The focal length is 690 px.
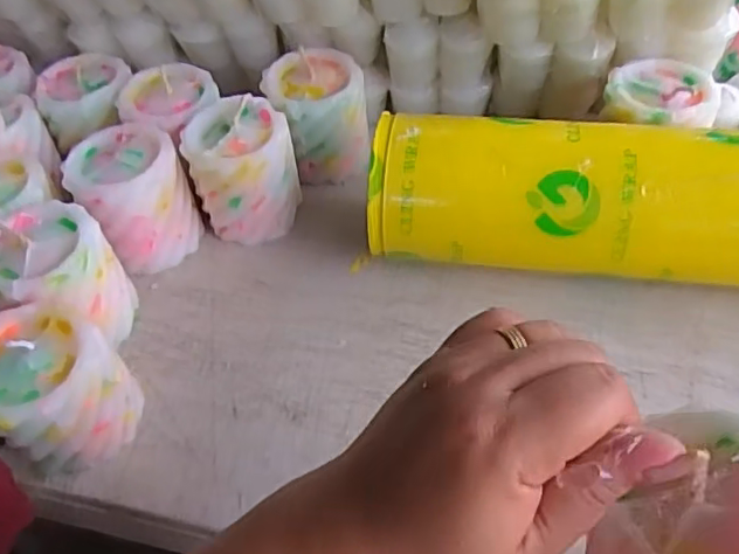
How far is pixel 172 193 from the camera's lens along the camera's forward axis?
43.1 centimetres

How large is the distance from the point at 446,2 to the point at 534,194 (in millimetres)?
163

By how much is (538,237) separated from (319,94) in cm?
18.1

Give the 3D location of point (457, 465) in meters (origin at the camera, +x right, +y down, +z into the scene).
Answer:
(0.025, 0.052, 0.191)

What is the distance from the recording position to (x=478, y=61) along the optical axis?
480 millimetres

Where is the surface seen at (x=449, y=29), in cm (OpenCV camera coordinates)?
(5.5, -16.9, 47.0)

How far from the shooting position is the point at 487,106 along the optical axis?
1.742 ft

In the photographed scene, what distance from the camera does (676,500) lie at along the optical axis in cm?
19.1

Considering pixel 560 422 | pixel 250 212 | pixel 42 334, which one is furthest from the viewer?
pixel 250 212

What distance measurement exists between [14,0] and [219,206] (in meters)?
0.225

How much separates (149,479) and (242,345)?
0.302 ft

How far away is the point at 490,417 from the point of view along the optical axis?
0.630 feet

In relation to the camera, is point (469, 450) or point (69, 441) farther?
point (69, 441)

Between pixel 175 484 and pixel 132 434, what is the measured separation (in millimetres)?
41

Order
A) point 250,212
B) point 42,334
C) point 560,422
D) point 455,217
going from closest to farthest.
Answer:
point 560,422
point 42,334
point 455,217
point 250,212

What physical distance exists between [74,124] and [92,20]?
0.278 ft

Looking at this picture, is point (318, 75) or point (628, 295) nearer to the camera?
point (628, 295)

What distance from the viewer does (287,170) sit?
444 mm

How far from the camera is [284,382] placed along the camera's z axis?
39.7cm

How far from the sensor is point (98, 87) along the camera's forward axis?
48.8 cm

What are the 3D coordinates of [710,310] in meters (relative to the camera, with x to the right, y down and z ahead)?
(0.204, 0.020, 0.412)

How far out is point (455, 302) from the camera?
0.423 meters

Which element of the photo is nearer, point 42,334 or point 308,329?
point 42,334
